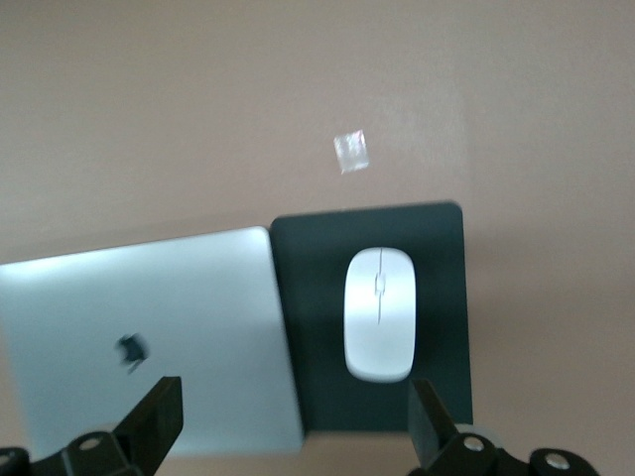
| the small pale scrap est. width | 2.4 cm |
| the small pale scrap distance from lens | 31.7 cm |
